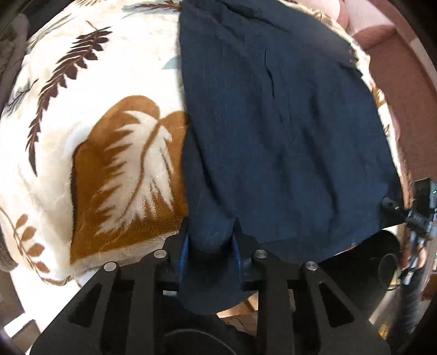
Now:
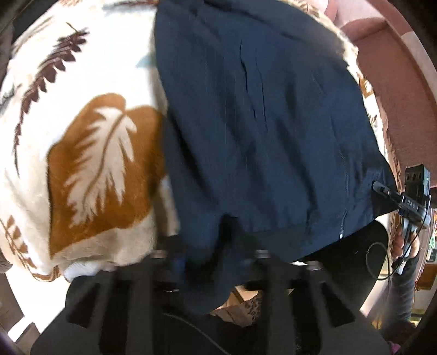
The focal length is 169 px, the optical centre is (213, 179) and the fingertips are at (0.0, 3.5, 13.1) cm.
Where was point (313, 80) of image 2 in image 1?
[333, 89]
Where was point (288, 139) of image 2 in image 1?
[314, 148]
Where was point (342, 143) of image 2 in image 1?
[360, 151]
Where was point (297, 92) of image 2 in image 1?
[320, 100]
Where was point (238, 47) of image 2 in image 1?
[263, 53]
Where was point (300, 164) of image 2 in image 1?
[325, 172]
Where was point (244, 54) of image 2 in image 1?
[269, 61]
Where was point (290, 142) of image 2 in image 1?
[315, 151]
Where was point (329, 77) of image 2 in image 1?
[346, 86]
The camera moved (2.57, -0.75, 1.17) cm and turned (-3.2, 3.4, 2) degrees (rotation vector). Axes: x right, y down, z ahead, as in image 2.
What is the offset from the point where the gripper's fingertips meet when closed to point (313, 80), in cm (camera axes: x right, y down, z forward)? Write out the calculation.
Match in image 1: (333, 89)
Lens distortion: too large to triangulate
Depth ≈ 16.1 cm
Right of the camera ≈ 12.9 cm
Down from the camera ≈ -12.8 cm
Offset = (right, down, depth) − fingertips = (12.9, -12.8, 16.1) − (0.0, 3.5, 13.1) = (12.9, -16.3, 3.0) cm
Between the fingers? no
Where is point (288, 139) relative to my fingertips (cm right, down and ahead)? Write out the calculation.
Match in image 1: (314, 148)
Lens distortion: too large to triangulate
Depth ≈ 13.9 cm
Right of the camera ≈ 6.8 cm
Down from the camera ≈ -3.6 cm
Offset = (right, down, depth) − fingertips = (6.8, -3.6, 13.9) − (0.0, 3.5, 13.1) = (6.8, -7.1, 0.8) cm
Between the fingers? no
